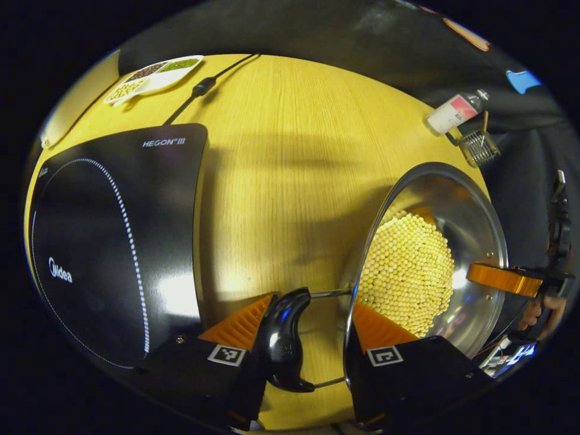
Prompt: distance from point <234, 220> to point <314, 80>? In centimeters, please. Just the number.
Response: 28.4

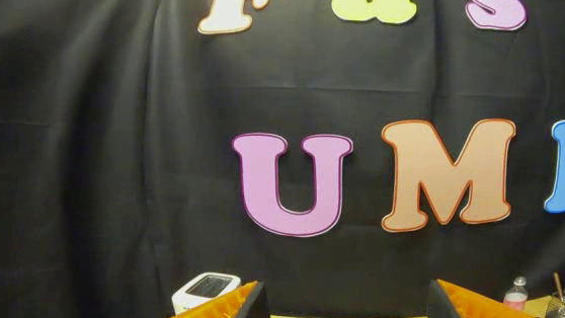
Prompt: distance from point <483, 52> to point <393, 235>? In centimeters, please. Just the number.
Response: 61.5

